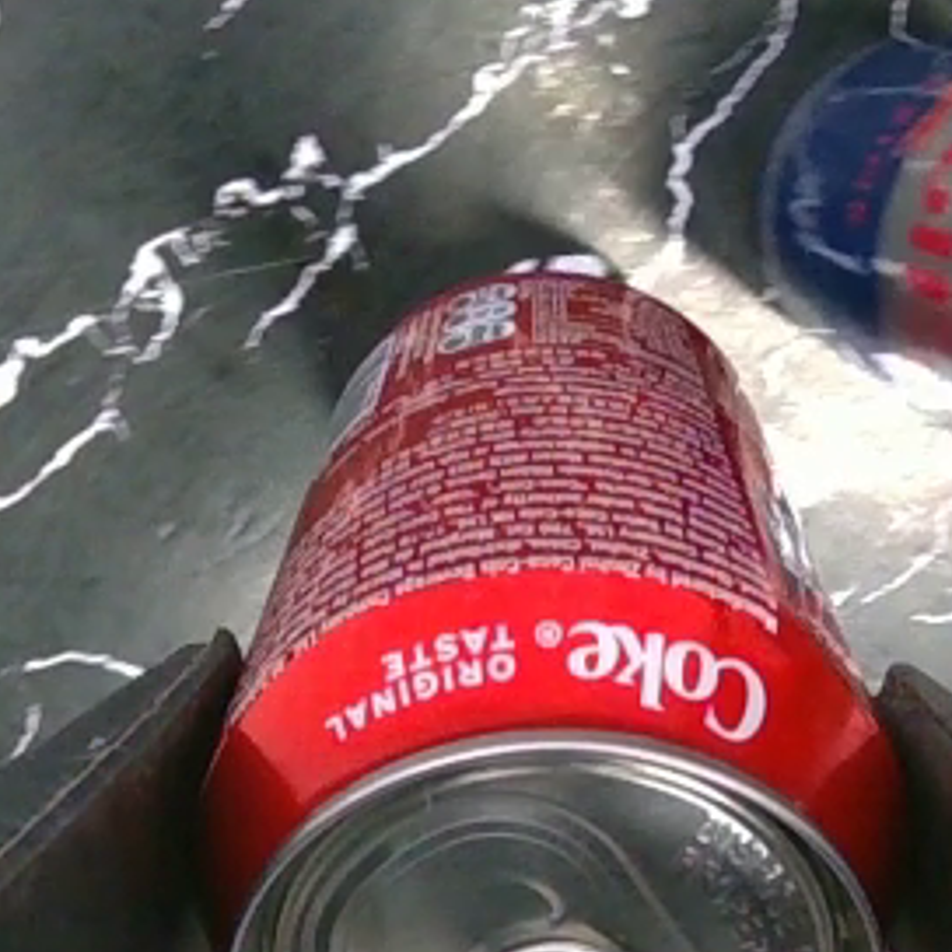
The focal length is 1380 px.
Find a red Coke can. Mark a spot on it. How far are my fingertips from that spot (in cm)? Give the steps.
Where the fingertips would meet: pixel (557, 691), depth ≈ 14.9 cm
Red Coke can: pixel (554, 796), depth ≈ 10.2 cm
Forward = object depth - fingertip depth = 10.2 - 14.9 = -4.7 cm
Right of the fingertips ≈ 0.0 cm
Down from the fingertips ≈ 0.2 cm
Straight-line distance = √(forward² + right² + down²) = √((-4.7)² + 0.0² + 0.2²) = 4.7 cm
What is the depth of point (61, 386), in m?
0.22
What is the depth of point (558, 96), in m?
0.21
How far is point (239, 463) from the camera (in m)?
0.23
